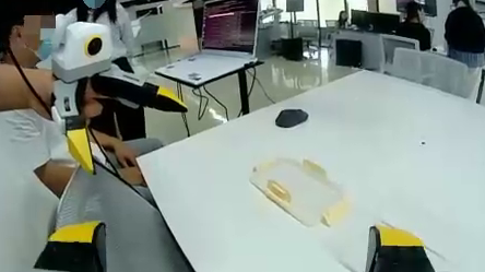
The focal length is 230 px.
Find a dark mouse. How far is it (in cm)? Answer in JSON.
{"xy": [291, 117], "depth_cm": 64.9}
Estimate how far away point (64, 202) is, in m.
0.223
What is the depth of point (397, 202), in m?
0.314
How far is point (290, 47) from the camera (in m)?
4.638
